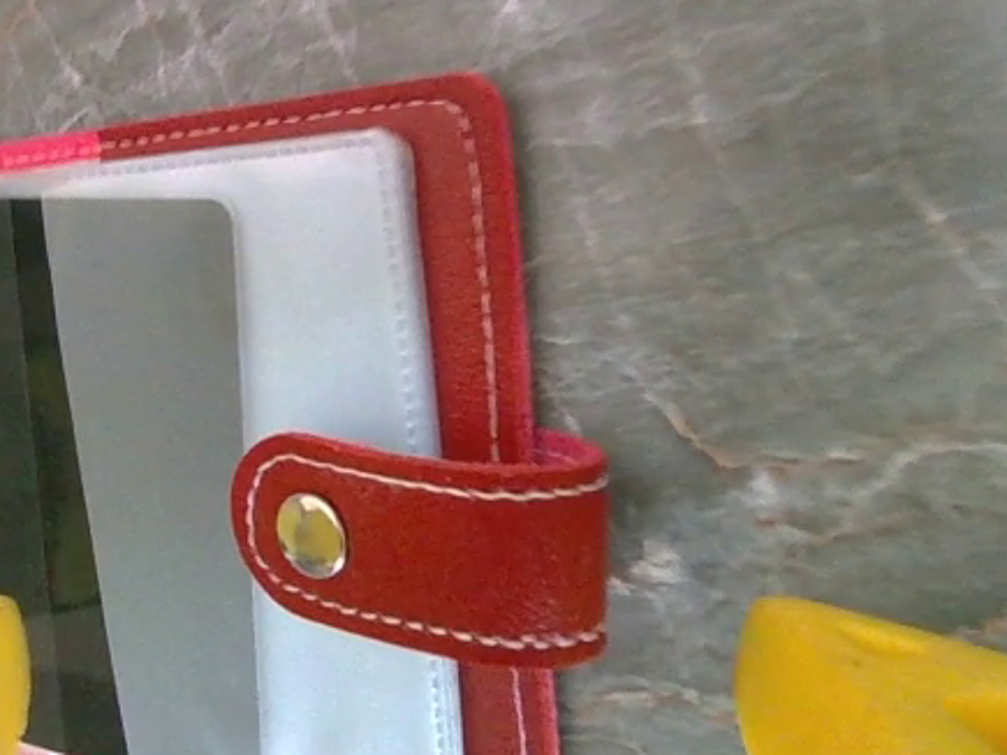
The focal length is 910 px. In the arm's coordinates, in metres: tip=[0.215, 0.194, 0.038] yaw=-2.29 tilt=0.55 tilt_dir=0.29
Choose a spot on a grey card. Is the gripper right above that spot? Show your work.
Grey card: pixel (140, 494)
Where the gripper would land: (407, 615)
Gap right in the image: about -0.044 m
Gap up in the image: about 0.004 m
Image right, in the arm's axes = (cos(yaw), sin(yaw)) = (cos(-2.29), sin(-2.29)) = (-0.659, -0.752)
Image up, in the arm's axes = (-sin(yaw), cos(yaw)) = (0.752, -0.659)
Move = gap right * image right + gap up * image up = -0.044 * (-0.659, -0.752) + 0.004 * (0.752, -0.659) = (0.032, 0.030) m
Target = tip + move = (0.215, 0.194) + (0.032, 0.030) = (0.247, 0.224) m
Distance to move = sqrt(0.032^2 + 0.030^2) = 0.044 m
Lined up (within 0.02 m)? 0.044 >= 0.02, so no
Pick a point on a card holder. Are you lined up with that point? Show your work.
Card holder: pixel (487, 330)
Where the gripper would land: (407, 615)
Gap right in the image: about 0.004 m
Gap up in the image: about 0.030 m
Image right, in the arm's axes = (cos(yaw), sin(yaw)) = (cos(-2.29), sin(-2.29)) = (-0.659, -0.752)
Image up, in the arm's axes = (-sin(yaw), cos(yaw)) = (0.752, -0.659)
Move = gap right * image right + gap up * image up = 0.004 * (-0.659, -0.752) + 0.030 * (0.752, -0.659) = (0.020, -0.023) m
Target = tip + move = (0.215, 0.194) + (0.020, -0.023) = (0.235, 0.171) m
Distance to move = sqrt(0.020^2 + (-0.023)^2) = 0.030 m
Lined up (within 0.02 m)? 0.030 >= 0.02, so no
